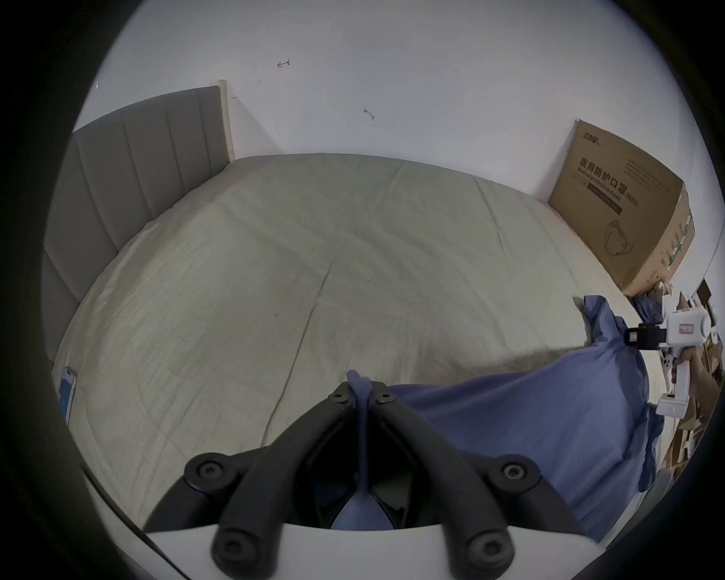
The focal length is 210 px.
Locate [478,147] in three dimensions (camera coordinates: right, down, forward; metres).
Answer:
(0.467, -0.582, 0.659)

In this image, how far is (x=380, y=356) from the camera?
0.664ft

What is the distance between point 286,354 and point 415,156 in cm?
85.1

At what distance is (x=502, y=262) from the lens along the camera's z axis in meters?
0.327

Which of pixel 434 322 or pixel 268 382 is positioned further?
pixel 434 322

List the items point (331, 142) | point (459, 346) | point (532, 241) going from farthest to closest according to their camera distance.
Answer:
point (331, 142)
point (532, 241)
point (459, 346)

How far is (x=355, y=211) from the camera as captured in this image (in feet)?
1.272

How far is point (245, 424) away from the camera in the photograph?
144 mm

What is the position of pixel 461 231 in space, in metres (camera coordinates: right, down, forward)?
(0.191, -0.115, 0.377)

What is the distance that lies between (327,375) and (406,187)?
49.0 cm

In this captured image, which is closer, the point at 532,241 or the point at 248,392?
the point at 248,392

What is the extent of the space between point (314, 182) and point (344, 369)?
466 mm

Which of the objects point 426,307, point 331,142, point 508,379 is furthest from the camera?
point 331,142

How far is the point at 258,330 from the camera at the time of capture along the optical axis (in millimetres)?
209

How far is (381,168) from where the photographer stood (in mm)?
603

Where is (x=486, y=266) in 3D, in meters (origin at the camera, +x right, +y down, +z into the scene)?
(0.203, -0.040, 0.314)

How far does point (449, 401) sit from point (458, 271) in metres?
0.199

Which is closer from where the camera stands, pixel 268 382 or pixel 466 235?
pixel 268 382

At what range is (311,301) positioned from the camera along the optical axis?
24.0 cm

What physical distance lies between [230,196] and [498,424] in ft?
2.063

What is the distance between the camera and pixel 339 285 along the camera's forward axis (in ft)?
0.850

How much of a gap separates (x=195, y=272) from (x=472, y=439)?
0.390m

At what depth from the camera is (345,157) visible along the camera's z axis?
67.0 centimetres
